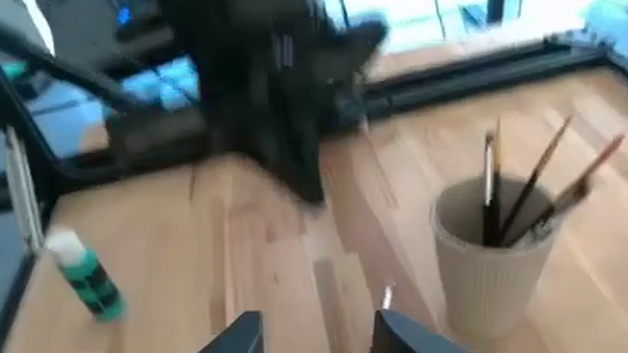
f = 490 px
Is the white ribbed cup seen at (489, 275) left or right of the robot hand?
Hmm, right.

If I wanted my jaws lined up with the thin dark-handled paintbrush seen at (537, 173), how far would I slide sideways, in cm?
It's 16.5 cm to the right.

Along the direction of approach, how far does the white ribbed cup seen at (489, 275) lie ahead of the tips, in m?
Something like 0.200 m.

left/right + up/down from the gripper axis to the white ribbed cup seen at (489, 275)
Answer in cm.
Shift 12.7 cm to the right and 7.9 cm down.

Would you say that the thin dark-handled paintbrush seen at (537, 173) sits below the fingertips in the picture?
No.

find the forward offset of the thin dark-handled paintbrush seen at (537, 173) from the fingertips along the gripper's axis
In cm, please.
23.5 cm along the approach axis.

